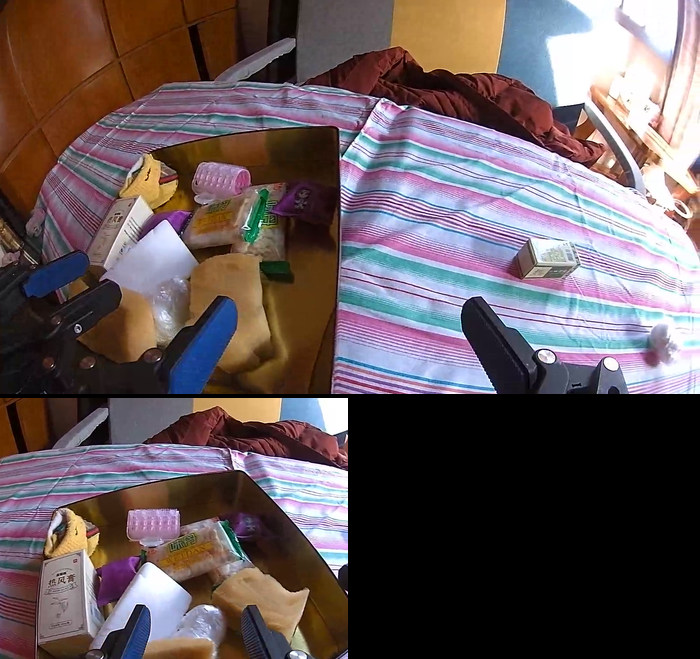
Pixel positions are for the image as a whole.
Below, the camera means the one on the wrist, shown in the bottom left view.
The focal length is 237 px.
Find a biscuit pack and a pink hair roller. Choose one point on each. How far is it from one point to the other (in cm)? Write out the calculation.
Biscuit pack: pixel (197, 554), depth ≈ 24.3 cm
Pink hair roller: pixel (155, 525), depth ≈ 28.3 cm
Offset in the image plane ≈ 6.1 cm
Depth offset = 28.3 - 24.3 = 4.0 cm
Straight-line distance = √(offset in the image plane² + depth offset²) = √(6.1² + 4.0²) = 7.3 cm
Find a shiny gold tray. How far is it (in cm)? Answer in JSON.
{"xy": [324, 571], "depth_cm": 21.4}
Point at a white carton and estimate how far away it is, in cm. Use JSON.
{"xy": [66, 598], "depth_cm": 18.3}
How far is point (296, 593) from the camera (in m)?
0.19
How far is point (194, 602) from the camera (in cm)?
24.8
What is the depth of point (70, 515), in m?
0.24
